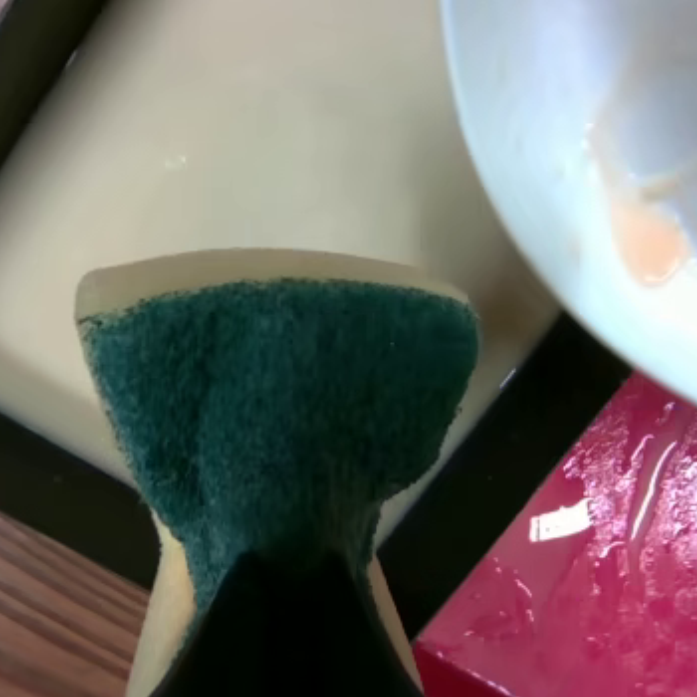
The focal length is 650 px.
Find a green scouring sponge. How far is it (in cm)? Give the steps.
Pixel: (281, 381)
Opposite edges: (130, 463), (463, 392)
Apparent size = √((463 − 130)² + (463 − 392)²) = 340 px
Physical size ≈ 4.8 cm
Depth = focal length × physical size ÷ apparent size = 650 × 4.8 ÷ 340 = 9.2 cm
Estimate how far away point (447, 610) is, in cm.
24.7
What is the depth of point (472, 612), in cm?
24.9
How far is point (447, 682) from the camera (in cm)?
25.5
